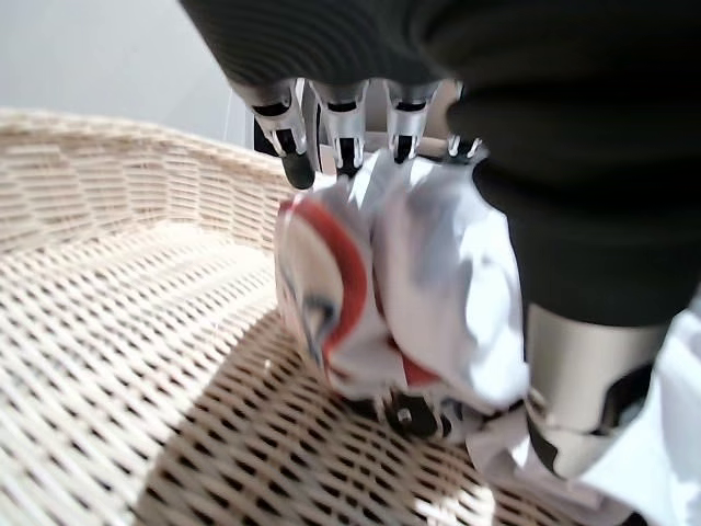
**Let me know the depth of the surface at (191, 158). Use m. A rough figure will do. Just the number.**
0.25

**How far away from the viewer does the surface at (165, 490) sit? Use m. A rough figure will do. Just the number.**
0.09

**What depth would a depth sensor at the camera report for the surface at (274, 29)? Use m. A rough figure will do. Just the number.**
0.07

